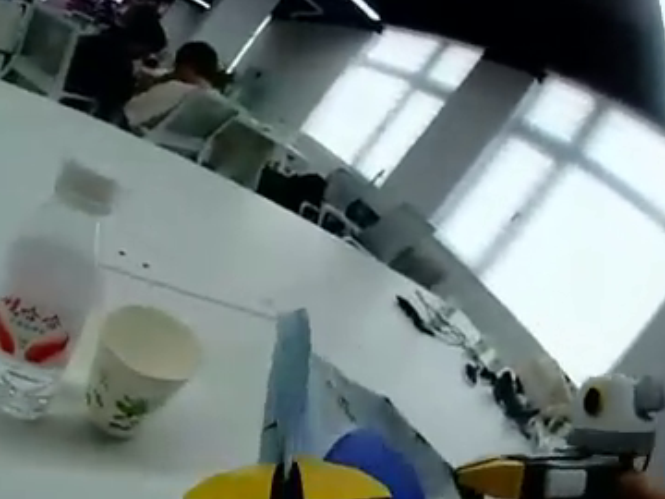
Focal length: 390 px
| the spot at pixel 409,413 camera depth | 585 millimetres |
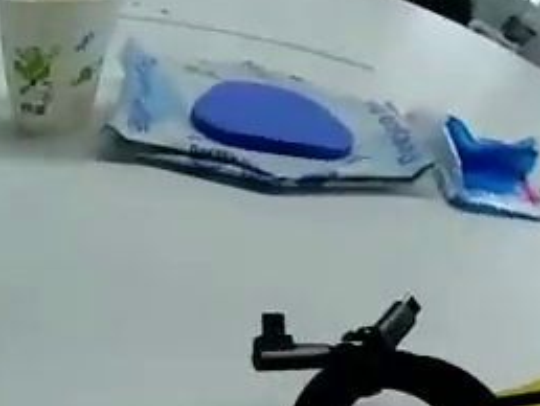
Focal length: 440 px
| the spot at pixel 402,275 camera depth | 228 millimetres |
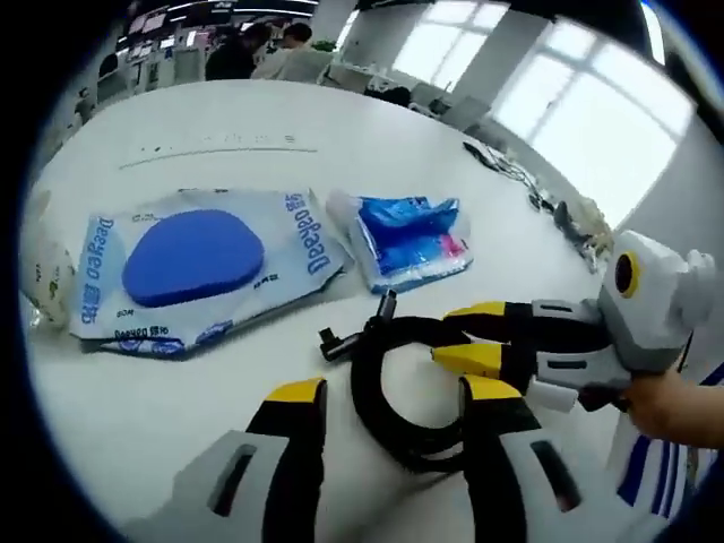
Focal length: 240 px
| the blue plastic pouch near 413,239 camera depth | 218 millimetres |
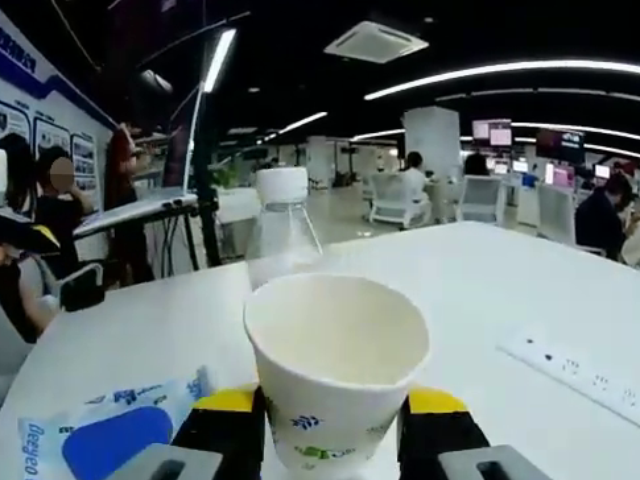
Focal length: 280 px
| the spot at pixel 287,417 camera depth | 76 millimetres |
